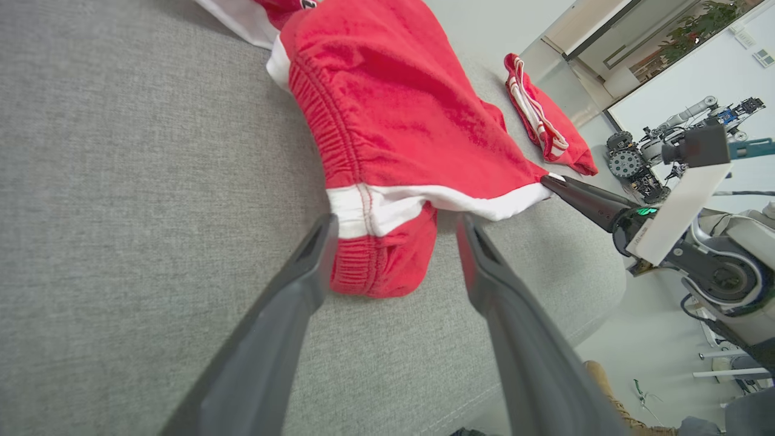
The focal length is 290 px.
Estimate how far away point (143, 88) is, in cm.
13.7
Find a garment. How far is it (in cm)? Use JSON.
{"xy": [553, 132], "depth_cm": 38.9}
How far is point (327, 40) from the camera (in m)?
0.128
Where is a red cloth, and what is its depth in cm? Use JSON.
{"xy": [342, 55], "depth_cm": 13.2}
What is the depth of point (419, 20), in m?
0.189
